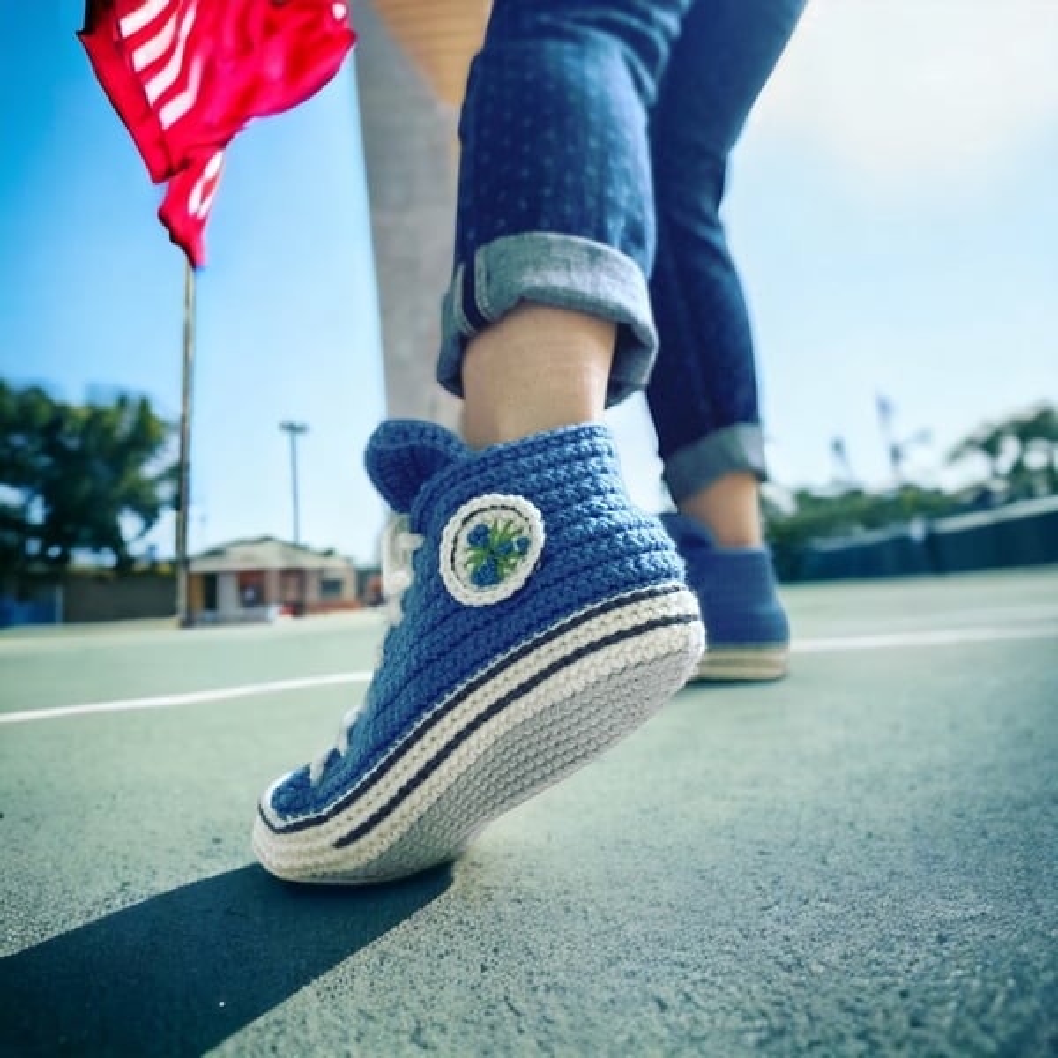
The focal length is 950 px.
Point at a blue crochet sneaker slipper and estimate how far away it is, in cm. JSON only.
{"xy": [487, 651], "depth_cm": 45.0}
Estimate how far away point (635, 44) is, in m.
0.59
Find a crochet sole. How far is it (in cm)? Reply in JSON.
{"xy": [498, 748], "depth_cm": 44.7}
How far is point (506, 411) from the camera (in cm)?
51.6
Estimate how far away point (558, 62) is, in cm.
53.6
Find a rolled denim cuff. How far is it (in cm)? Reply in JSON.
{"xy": [556, 288], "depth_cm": 50.0}
